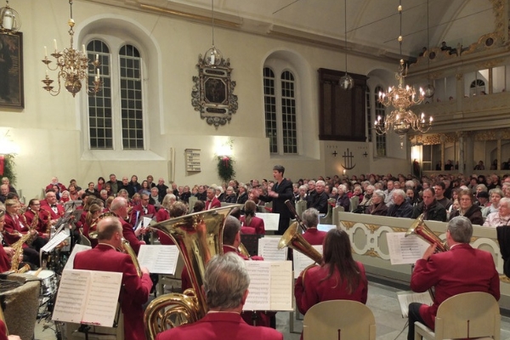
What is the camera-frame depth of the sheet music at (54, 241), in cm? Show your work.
Edge pixels: (40, 252), (65, 231)
Physical size across the view ~ 38.7 cm
Apparent size = sqrt((65 - 40)**2 + (252 - 231)**2) = 33 px
Focal length ~ 420 px
Depth = focal length * physical size / apparent size = 420 * 38.7 / 33 = 492.5 cm
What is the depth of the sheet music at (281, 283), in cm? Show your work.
Edge pixels: (282, 261), (281, 311)
Physical size across the view ~ 32.2 cm
Apparent size = sqrt((282 - 281)**2 + (311 - 261)**2) = 50 px
Depth = focal length * physical size / apparent size = 420 * 32.2 / 50 = 270.5 cm
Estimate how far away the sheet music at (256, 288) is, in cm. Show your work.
Edge pixels: (256, 260), (256, 310)
Physical size across the view ~ 31.8 cm
Apparent size = 310 - 260 = 50 px
Depth = focal length * physical size / apparent size = 420 * 31.8 / 50 = 267.1 cm
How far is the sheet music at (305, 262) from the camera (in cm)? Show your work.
Edge pixels: (322, 245), (294, 278)
Physical size across the view ~ 38.1 cm
Apparent size = sqrt((322 - 294)**2 + (278 - 245)**2) = 43 px
Depth = focal length * physical size / apparent size = 420 * 38.1 / 43 = 372.1 cm
